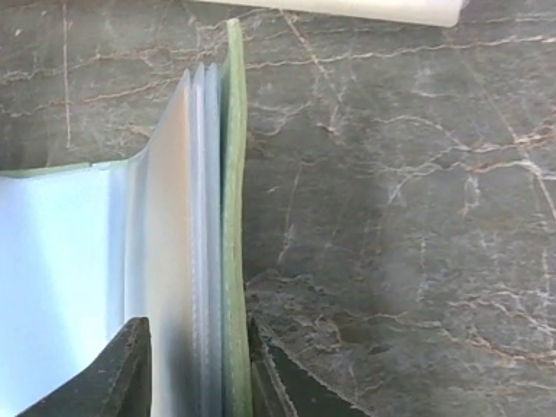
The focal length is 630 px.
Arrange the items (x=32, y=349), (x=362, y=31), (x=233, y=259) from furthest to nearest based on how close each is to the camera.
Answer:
1. (x=362, y=31)
2. (x=32, y=349)
3. (x=233, y=259)

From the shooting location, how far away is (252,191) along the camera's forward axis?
0.201 metres

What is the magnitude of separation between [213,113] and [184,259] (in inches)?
1.41

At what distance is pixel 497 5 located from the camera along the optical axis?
210 millimetres

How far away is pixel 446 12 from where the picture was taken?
0.178m

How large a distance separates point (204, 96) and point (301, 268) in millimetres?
63

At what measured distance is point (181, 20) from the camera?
0.749ft

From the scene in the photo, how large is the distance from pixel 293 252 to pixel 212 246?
0.181ft

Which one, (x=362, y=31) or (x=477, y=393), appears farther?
(x=362, y=31)

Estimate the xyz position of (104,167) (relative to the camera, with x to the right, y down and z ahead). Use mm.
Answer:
(-59, -14, 208)

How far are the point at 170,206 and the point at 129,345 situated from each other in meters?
0.051

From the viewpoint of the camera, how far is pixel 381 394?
0.174m

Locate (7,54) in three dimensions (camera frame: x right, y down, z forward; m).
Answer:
(-0.105, -0.060, 0.238)

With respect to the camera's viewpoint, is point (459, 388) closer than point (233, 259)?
No

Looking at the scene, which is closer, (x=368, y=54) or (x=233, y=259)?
(x=233, y=259)

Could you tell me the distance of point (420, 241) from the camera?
18.7 cm

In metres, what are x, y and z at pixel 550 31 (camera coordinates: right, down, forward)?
(0.081, -0.053, 0.204)

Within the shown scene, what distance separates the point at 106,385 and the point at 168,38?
159 mm

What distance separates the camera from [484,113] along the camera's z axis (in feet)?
0.650

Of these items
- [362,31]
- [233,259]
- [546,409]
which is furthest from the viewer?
[362,31]

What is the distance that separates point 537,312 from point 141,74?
0.488ft

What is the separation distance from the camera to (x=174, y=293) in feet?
0.493

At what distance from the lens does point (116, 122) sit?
0.717 ft
